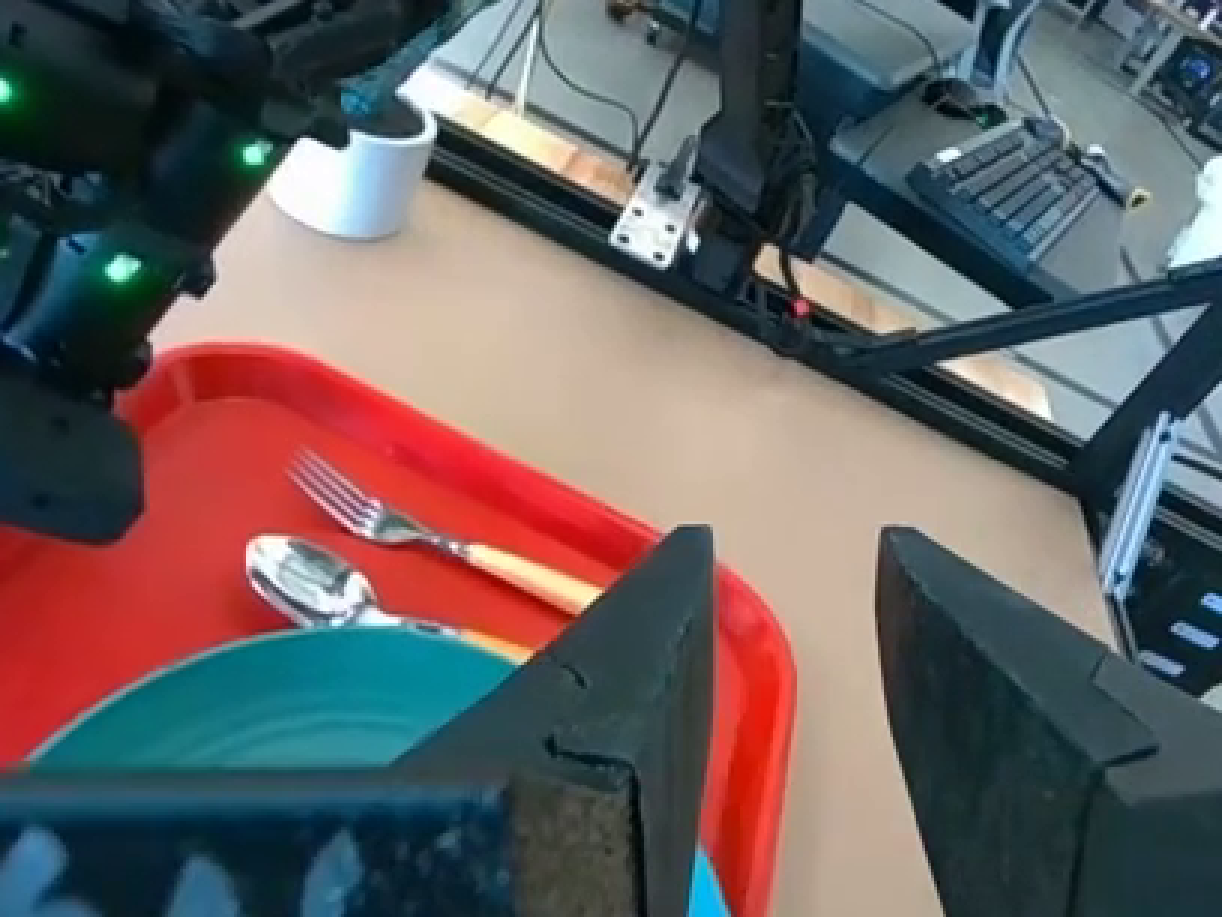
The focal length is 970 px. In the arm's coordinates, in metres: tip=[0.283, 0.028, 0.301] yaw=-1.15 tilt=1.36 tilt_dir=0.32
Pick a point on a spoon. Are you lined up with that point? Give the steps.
Spoon: pixel (304, 579)
Going straight down, the gripper lands: below the image
Offset right in the image: about -0.080 m
Offset up in the image: about 0.249 m
Image right, in the arm's axes = (cos(yaw), sin(yaw)) = (cos(-1.15), sin(-1.15)) = (0.408, -0.913)
Image up, in the arm's axes = (-sin(yaw), cos(yaw)) = (0.913, 0.408)
Move = offset right * image right + offset up * image up = -0.080 * (0.408, -0.913) + 0.249 * (0.913, 0.408) = (0.195, 0.175) m
New position = tip + move = (0.283, 0.028) + (0.195, 0.175) = (0.478, 0.203) m
Length of the move = sqrt(0.195^2 + 0.175^2) = 0.262 m
Lined up (within 0.02 m)? 0.262 >= 0.02, so no
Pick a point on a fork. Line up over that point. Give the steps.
Fork: pixel (384, 525)
Going straight down, the gripper lands: below the image
Offset right in the image: about -0.057 m
Offset up in the image: about 0.307 m
Image right, in the arm's axes = (cos(yaw), sin(yaw)) = (cos(-1.15), sin(-1.15)) = (0.408, -0.913)
Image up, in the arm's axes = (-sin(yaw), cos(yaw)) = (0.913, 0.408)
Move = offset right * image right + offset up * image up = -0.057 * (0.408, -0.913) + 0.307 * (0.913, 0.408) = (0.257, 0.177) m
New position = tip + move = (0.283, 0.028) + (0.257, 0.177) = (0.540, 0.205) m
Length of the move = sqrt(0.257^2 + 0.177^2) = 0.312 m
Already lined up (within 0.02 m)? 0.312 >= 0.02, so no
